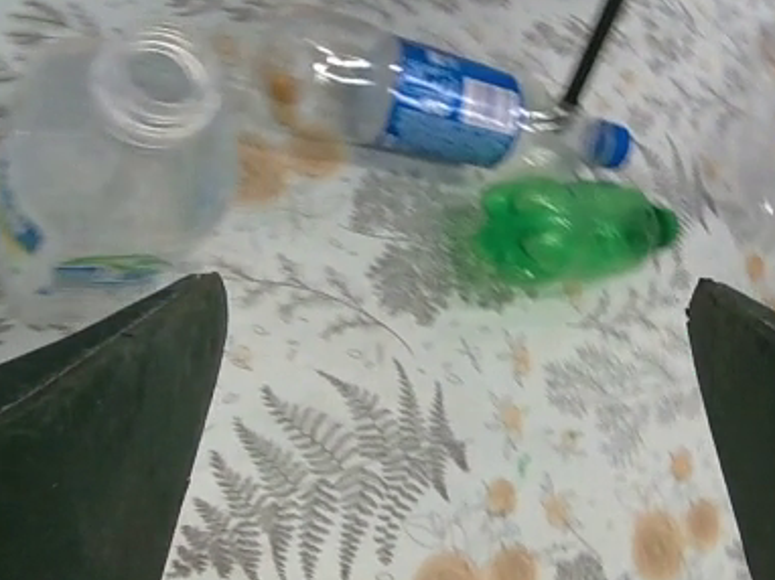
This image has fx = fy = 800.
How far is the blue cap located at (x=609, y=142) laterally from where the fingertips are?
Right 89 millimetres
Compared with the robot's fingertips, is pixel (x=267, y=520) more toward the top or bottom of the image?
Bottom
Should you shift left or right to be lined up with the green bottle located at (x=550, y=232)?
Right
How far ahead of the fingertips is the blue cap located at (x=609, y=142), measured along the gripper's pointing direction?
261 millimetres
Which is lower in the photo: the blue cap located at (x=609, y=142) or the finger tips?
The finger tips
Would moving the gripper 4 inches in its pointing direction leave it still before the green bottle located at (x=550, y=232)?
Yes
